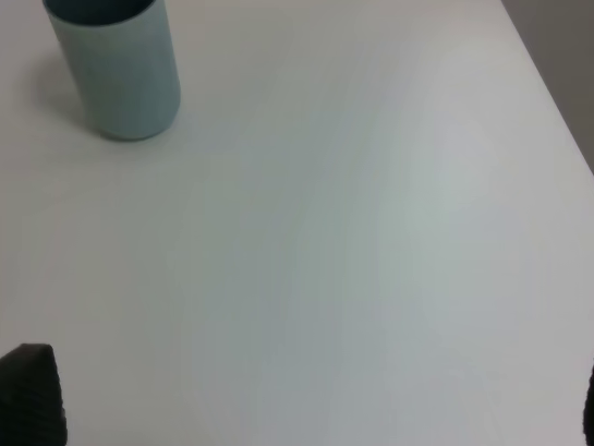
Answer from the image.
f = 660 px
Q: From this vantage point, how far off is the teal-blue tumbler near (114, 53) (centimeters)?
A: 40.6 cm.
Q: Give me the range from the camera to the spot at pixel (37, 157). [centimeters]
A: 46.5 cm.
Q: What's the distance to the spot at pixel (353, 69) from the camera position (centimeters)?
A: 53.7 cm.
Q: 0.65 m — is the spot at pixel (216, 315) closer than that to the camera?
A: Yes.
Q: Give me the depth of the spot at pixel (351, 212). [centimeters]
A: 44.4 cm.
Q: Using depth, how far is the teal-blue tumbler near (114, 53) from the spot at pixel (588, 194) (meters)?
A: 0.326 m.
